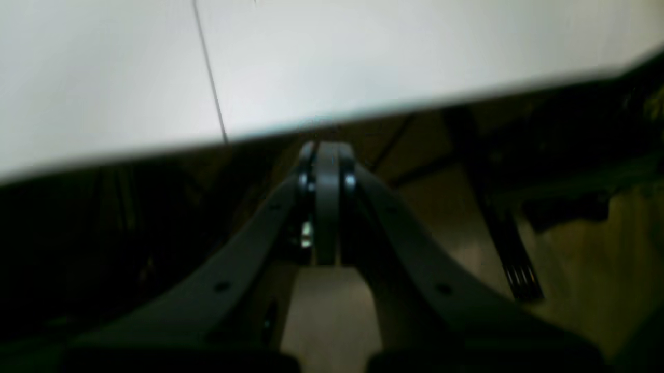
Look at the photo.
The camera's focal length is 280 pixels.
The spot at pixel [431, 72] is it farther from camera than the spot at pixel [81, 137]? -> Yes.
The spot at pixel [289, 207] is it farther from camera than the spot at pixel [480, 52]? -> No.
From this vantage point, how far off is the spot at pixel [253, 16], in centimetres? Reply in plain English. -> 17.4 cm.
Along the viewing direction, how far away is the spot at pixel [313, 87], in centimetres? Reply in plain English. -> Maybe 17.2 cm.
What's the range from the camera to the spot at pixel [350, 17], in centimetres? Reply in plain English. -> About 18.8 cm from the camera.
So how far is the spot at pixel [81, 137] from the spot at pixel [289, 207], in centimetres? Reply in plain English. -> Roughly 13.2 cm.
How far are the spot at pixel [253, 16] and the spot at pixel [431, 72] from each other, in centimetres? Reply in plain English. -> I get 12.0 cm.
